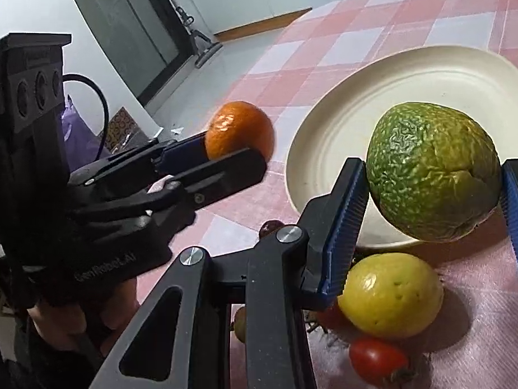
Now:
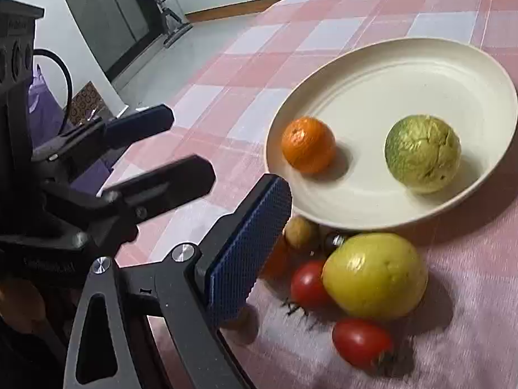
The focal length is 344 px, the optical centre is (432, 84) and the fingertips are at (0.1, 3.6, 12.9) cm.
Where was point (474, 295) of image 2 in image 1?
[491, 311]
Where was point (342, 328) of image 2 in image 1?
[358, 346]
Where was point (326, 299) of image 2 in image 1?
[342, 317]
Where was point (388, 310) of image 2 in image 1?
[400, 328]
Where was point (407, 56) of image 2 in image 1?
[423, 66]
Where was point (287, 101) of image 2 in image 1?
[306, 119]
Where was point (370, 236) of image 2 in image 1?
[383, 255]
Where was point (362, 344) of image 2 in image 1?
[376, 361]
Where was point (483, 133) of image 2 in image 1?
[501, 141]
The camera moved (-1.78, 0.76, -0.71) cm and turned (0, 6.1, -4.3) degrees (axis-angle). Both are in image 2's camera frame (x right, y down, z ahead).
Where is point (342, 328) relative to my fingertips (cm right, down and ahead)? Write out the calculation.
Same point in image 1: (358, 346)
Lens distortion: too large to triangulate
Depth ≈ 14.5 cm
Right of the camera ≈ -4.8 cm
Down from the camera ≈ 13.0 cm
Offset = (right, down, depth) − fingertips = (-4.8, 13.0, 14.5) − (0.1, 3.6, 12.9) = (-4.9, 9.4, 1.6) cm
Between the fingers? no
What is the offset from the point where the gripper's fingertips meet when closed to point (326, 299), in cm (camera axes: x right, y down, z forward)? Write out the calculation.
Same point in image 1: (342, 317)
Lens distortion: too large to triangulate
Depth ≈ 16.3 cm
Right of the camera ≈ -6.1 cm
Down from the camera ≈ 12.3 cm
Offset = (right, down, depth) − fingertips = (-6.1, 12.3, 16.3) − (0.1, 3.6, 12.9) = (-6.2, 8.7, 3.4) cm
Between the fingers? no
